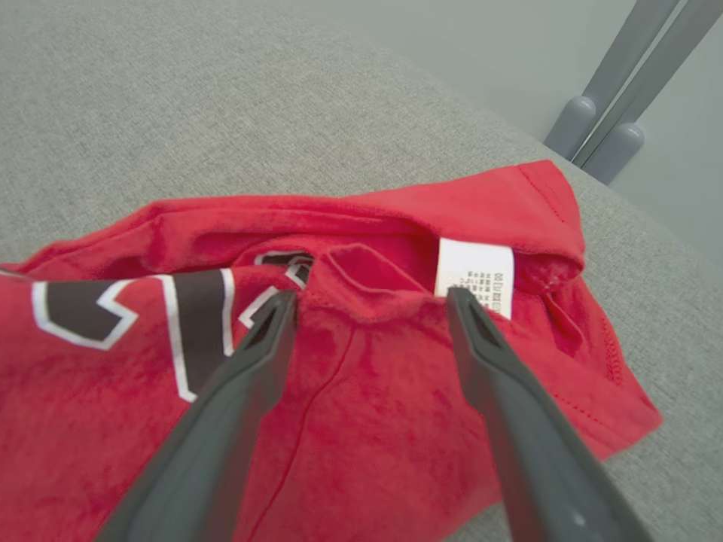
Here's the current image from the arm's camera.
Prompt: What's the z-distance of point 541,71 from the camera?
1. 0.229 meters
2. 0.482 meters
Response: 2

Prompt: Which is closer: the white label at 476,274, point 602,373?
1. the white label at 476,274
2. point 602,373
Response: 1

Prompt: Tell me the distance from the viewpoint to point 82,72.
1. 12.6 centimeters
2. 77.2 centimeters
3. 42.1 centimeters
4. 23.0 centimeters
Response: 4

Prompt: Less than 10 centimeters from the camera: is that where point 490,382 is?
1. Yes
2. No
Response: 1

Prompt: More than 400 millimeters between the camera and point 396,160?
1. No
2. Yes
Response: 1

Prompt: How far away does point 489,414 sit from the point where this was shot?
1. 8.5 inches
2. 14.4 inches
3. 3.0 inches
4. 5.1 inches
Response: 3

